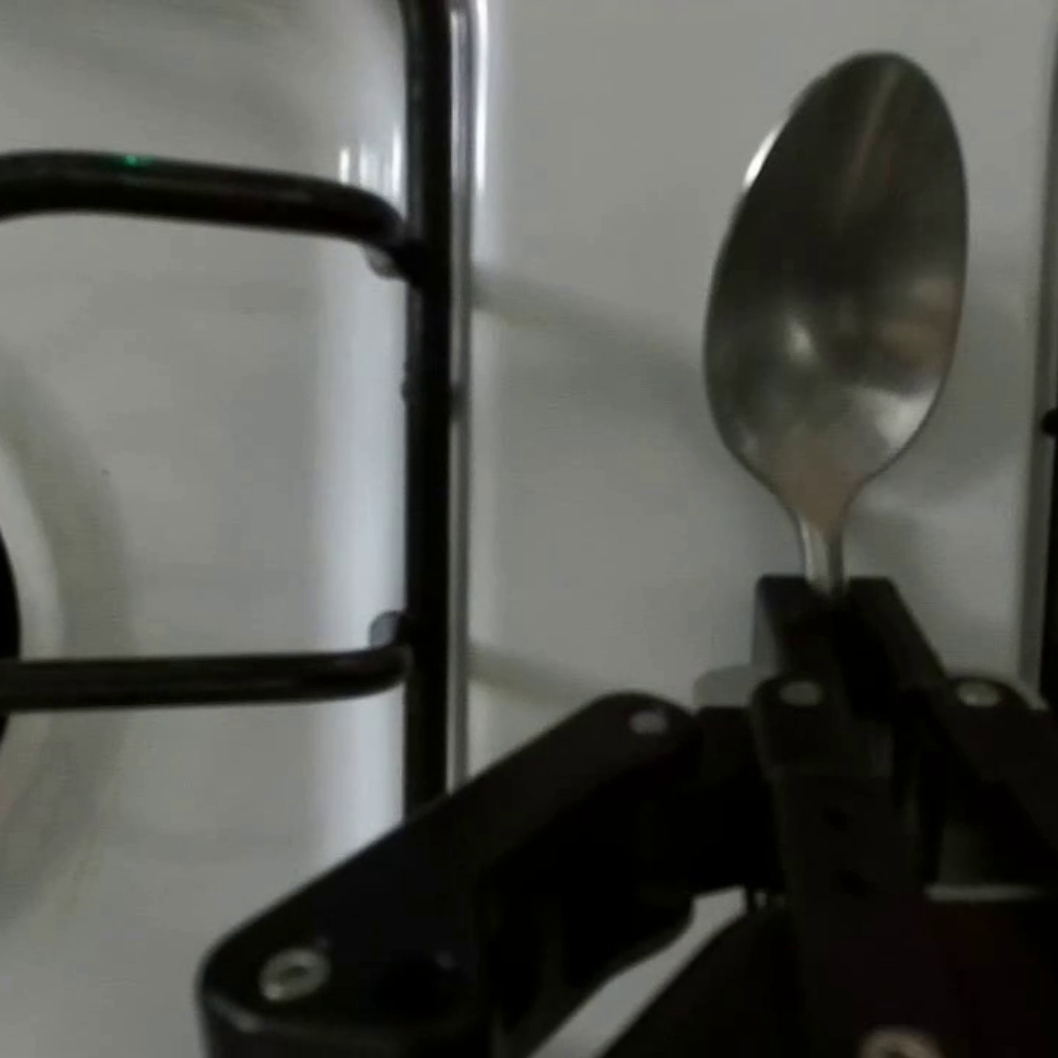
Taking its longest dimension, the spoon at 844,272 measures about six centimetres.
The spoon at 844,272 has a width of four centimetres.
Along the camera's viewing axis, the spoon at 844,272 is sixteen centimetres out.
